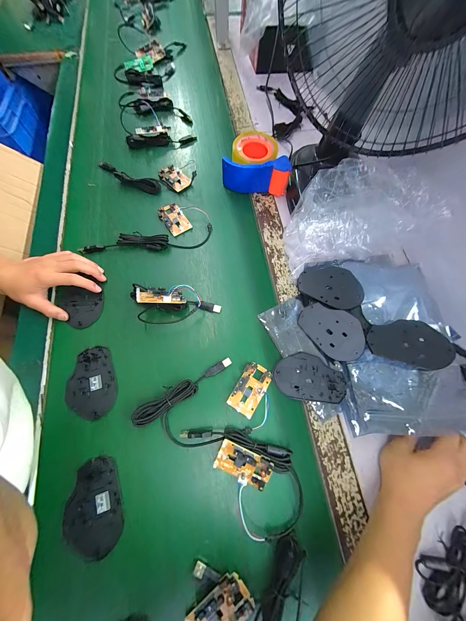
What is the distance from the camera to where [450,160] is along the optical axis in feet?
1.052

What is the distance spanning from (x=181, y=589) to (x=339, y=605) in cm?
18.9

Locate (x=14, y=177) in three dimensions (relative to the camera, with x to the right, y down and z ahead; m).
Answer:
(-0.518, -0.314, 0.487)

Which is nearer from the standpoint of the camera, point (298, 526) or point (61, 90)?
point (298, 526)

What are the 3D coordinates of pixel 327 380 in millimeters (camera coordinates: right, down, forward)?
(152, 114, 330)

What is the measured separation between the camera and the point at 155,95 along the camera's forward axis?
573 mm

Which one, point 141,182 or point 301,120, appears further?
point 301,120

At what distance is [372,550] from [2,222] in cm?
85.9

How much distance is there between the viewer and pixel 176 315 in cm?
37.4

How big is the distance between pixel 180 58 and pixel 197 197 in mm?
643

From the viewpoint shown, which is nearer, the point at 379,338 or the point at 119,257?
the point at 379,338

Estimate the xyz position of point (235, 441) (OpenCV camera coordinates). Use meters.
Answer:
(0.003, 0.193, 0.297)

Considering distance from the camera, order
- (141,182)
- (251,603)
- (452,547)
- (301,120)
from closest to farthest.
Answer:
(251,603) < (452,547) < (141,182) < (301,120)

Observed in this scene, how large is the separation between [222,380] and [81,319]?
0.273 metres

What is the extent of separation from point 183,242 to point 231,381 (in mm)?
299

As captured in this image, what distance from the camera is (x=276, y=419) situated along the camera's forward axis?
1.131 feet

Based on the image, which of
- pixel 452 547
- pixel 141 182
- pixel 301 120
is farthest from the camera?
pixel 301 120

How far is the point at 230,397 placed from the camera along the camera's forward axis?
32.9cm

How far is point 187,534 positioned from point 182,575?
0.135ft

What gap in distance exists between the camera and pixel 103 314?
37.4 centimetres

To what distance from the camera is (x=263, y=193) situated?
0.474 m

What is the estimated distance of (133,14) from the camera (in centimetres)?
79.5

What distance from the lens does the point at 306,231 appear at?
1.066 feet
